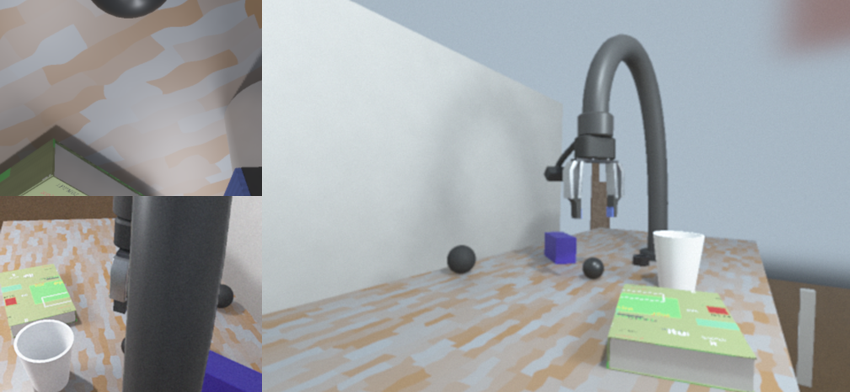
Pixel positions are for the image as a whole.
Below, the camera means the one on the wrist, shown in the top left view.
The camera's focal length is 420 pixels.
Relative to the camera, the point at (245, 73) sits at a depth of 26.8 cm.
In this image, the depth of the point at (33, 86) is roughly 25.5 cm.
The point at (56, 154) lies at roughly 28.7 cm from the camera.
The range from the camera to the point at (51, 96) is 26.3 cm.
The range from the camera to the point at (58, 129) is 28.4 cm.
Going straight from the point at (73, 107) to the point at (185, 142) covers 8.8 cm.
